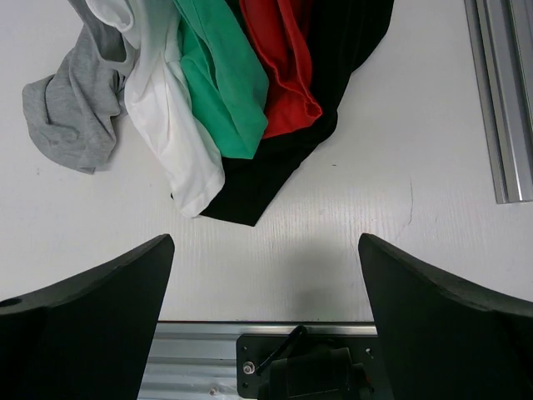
lens-to-red garment @ 276,22 distance (mm) ... 247
forward distance from the fingertips along the tool axis to the grey garment @ 71,106 (mm) ... 288
measured fingertip distance to the white garment @ 156,91 (mm) ... 275
the red garment @ 276,22 L-R distance from jaws (mm; count right as positive) ... 8
side shift to align with the grey garment @ 71,106 (mm; count right as positive) ... -258
